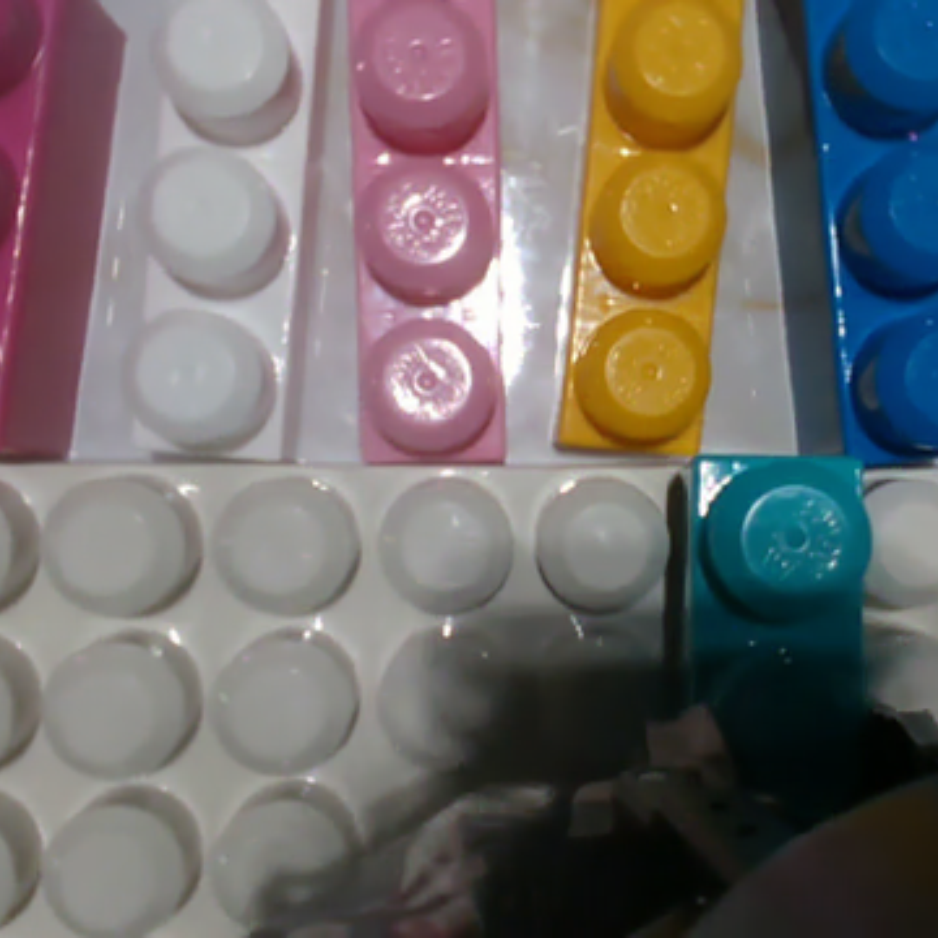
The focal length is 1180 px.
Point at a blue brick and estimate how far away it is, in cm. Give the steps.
Location: (780, 522)
Opposite edges: (684, 633), (861, 639)
Apparent span = √((861 − 684)² + (639 − 633)²) = 177 px
Actual span ≈ 3.0 cm
Distance from the camera = focal length × actual span / apparent span = 1180 × 3.0 / 177 = 20.0 cm
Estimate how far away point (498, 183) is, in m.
0.257
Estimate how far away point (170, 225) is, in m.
0.229
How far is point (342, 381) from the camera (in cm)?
25.9
